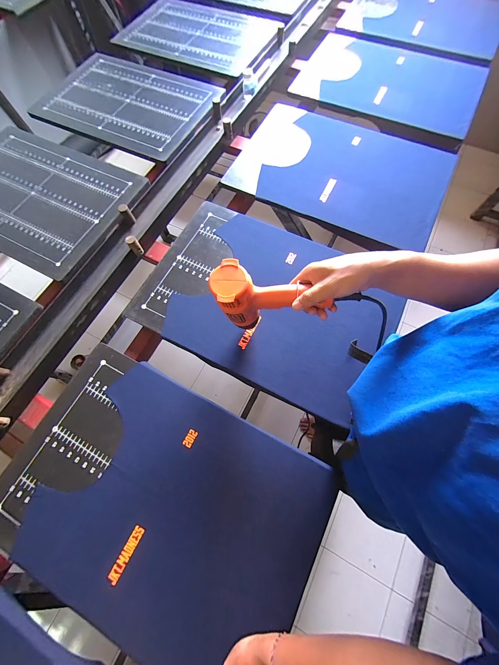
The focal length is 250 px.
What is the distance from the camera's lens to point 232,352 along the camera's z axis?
1.865ft

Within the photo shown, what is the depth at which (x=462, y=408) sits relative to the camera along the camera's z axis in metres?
0.216

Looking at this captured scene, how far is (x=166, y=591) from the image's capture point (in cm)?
44.0

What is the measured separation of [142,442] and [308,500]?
344mm

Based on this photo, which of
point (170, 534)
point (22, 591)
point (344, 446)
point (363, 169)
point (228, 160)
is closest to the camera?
point (344, 446)

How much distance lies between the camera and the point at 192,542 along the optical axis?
47.5 centimetres

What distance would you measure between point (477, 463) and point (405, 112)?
1205 mm

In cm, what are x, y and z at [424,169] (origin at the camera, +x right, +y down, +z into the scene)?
(54.0, -50.3, 76.6)

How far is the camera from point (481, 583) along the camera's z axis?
7.73 inches

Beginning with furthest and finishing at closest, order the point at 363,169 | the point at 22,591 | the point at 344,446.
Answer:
the point at 363,169 → the point at 22,591 → the point at 344,446

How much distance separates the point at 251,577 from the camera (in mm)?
456

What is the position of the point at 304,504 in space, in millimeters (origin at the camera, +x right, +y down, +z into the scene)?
(106, 333, 482)

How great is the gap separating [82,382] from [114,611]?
410 mm

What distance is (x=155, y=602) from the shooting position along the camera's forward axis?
432mm

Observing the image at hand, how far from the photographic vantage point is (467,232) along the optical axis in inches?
71.09

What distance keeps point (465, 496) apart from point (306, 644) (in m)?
0.332

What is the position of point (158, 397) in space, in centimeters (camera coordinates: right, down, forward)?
(-19.5, 13.9, 53.0)

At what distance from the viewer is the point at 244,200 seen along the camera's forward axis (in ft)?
2.513

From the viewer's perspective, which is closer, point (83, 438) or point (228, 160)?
point (83, 438)

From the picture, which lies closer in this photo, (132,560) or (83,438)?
(132,560)

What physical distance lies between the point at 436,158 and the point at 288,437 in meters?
1.289

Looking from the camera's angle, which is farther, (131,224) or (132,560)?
(131,224)

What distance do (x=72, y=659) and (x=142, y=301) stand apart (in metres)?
0.655
